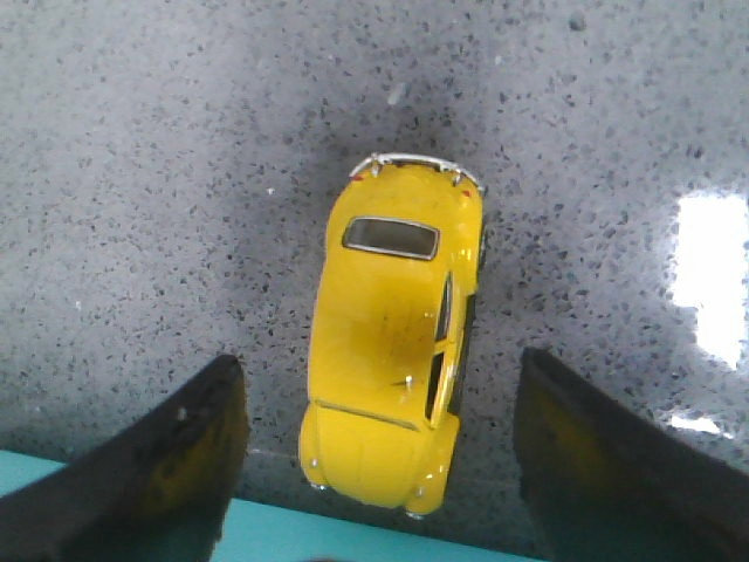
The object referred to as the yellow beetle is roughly 9.7 cm long.
